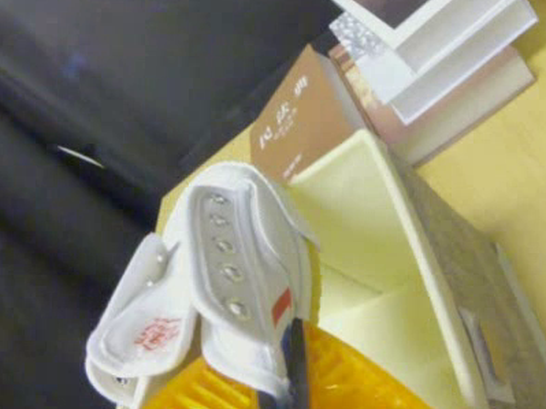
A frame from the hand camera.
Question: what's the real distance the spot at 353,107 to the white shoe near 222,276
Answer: 34.5 cm

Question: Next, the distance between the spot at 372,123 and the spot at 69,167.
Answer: 75.2 cm

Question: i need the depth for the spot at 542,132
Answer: 32.4 cm

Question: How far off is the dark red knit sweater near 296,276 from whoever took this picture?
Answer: I can't tell, because I don't see any dark red knit sweater.

